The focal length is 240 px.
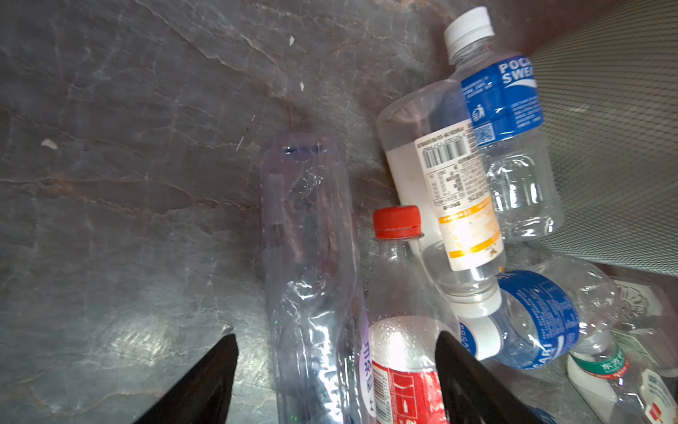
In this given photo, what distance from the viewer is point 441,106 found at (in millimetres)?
142

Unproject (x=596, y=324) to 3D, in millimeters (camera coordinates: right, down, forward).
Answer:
(225, 92, 205)

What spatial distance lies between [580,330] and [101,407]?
31.5 centimetres

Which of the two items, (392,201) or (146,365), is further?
(392,201)

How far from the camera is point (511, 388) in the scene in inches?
9.57

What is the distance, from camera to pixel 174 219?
0.448 feet

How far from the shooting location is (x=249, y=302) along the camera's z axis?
15.1cm

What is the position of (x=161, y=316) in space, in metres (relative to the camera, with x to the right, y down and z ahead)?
(-0.098, 0.056, 0.134)

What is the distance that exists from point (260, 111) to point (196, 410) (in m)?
0.14

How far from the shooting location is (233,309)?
148 mm

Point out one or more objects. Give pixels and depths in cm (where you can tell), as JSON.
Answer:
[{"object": "crushed clear bottle", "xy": [308, 257]}, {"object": "white-yellow labelled bottle", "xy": [451, 191], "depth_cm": 14.6}]

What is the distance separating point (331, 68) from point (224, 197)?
4.51 inches

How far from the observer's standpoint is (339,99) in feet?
0.58

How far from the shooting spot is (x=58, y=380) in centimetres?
11.7

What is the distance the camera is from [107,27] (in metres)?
0.13

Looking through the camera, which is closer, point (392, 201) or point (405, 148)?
point (405, 148)

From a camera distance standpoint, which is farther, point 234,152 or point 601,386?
point 601,386

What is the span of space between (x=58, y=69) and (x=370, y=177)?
0.18 metres
